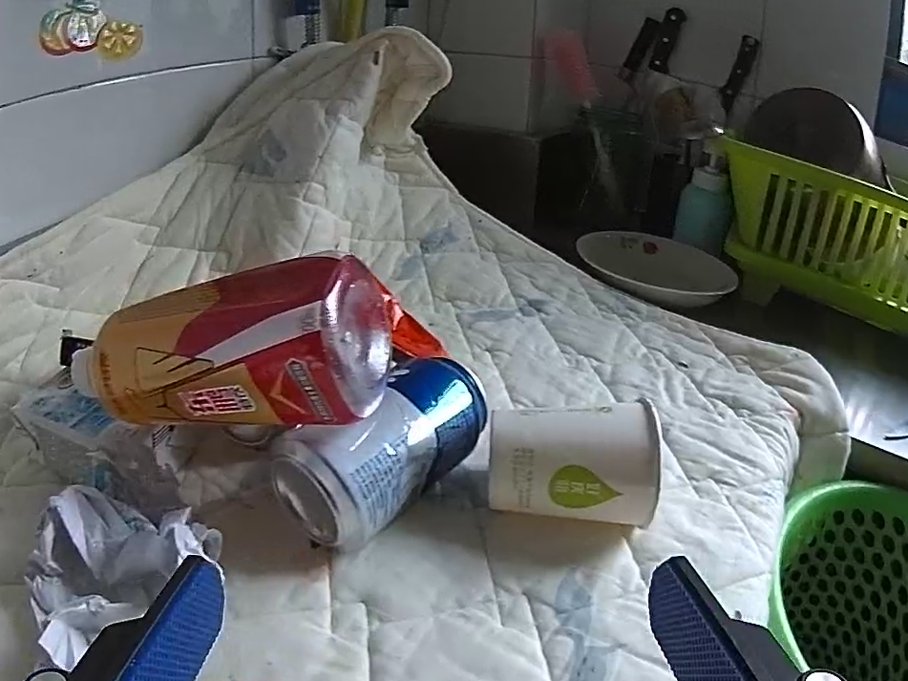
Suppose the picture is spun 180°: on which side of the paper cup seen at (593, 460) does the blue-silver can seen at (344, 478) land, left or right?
right
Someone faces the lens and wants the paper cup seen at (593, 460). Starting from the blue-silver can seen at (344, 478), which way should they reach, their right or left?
left
